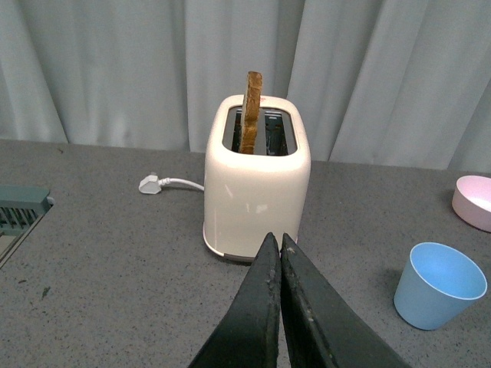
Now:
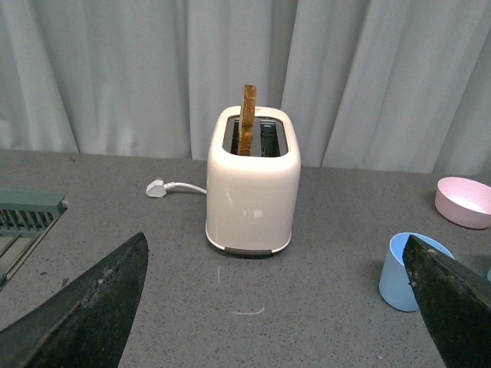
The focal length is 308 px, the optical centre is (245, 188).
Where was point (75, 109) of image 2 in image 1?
[63, 96]
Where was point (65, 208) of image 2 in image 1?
[51, 204]
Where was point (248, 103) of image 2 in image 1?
[252, 93]
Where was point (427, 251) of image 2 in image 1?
on the gripper
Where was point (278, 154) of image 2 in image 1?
[286, 151]
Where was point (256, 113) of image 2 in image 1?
[261, 104]
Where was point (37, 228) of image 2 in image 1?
[22, 226]
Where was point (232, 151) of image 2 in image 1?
[233, 147]
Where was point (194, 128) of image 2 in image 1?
[192, 118]
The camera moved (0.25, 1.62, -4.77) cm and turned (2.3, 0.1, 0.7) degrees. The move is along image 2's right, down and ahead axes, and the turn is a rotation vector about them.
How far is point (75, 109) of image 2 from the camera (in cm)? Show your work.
Match in image 1: (63, 96)
Lens distortion: small
With the camera's turn undone = (63, 96) rotated by (-2.3, -0.1, -0.7) degrees = (63, 111)
Shift in x = 63 − 75 = -12 px
Pixels from centre = 63 − 245 = -182 px
Depth = (focal length × move right − pixels from centre × move ahead) / shift = (308 × 0.25 − (-182) × (-4.77)) / (-12) = (77 − 868.14) / (-12) = -791.14 / (-12) = 65.9 cm
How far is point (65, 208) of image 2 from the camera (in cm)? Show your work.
Match in image 1: (51, 204)
Lens distortion: small
With the camera's turn undone = (51, 204) rotated by (-2.3, -0.1, -0.7) degrees = (50, 219)
Shift in x = 50 − 65 = -15 px
Pixels from centre = 50 − 245 = -195 px
Depth = (focal length × move right − pixels from centre × move ahead) / shift = (308 × 0.25 − (-195) × (-4.77)) / (-15) = (77 − 930.15) / (-15) = -853.15 / (-15) = 56.9 cm
